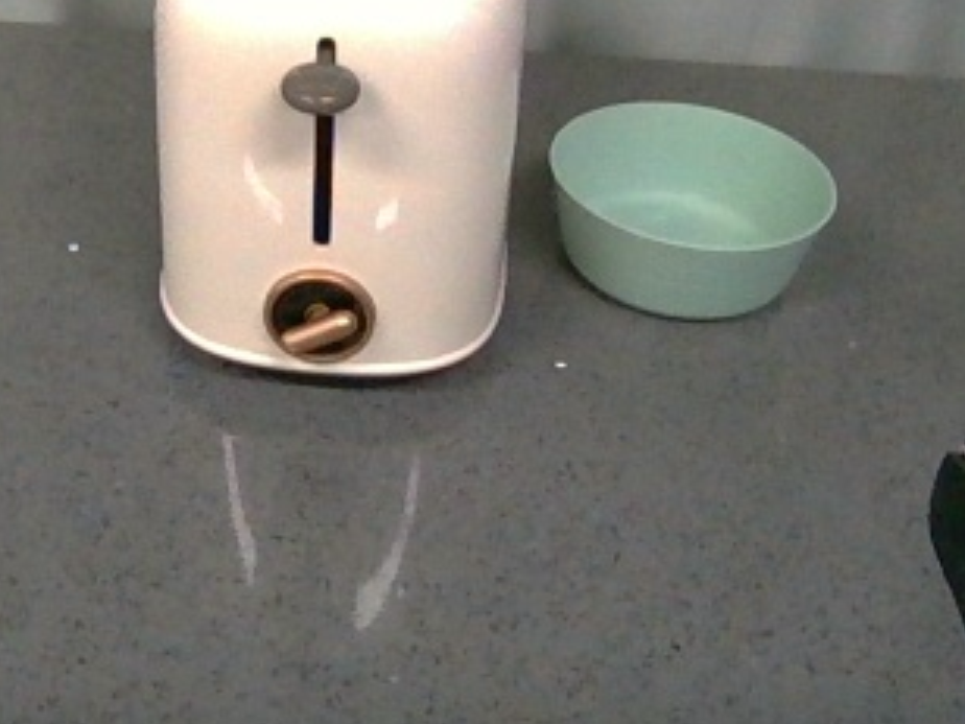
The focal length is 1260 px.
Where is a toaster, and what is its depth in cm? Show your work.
Location: (339, 67)
Edge pixels: (158, 94), (518, 94)
Size in pixels = 518 - 158 = 360 px
True size: about 12.1 cm
Depth = focal length * true size / size in pixels = 1260 * 12.1 / 360 = 42.4 cm
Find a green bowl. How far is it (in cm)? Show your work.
Location: (697, 208)
Edge pixels: (559, 211), (831, 211)
Size in pixels = 831 - 559 = 272 px
True size: about 11.3 cm
Depth = focal length * true size / size in pixels = 1260 * 11.3 / 272 = 52.3 cm
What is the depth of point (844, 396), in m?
0.477
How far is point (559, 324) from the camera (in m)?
0.514
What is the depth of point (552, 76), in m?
0.721
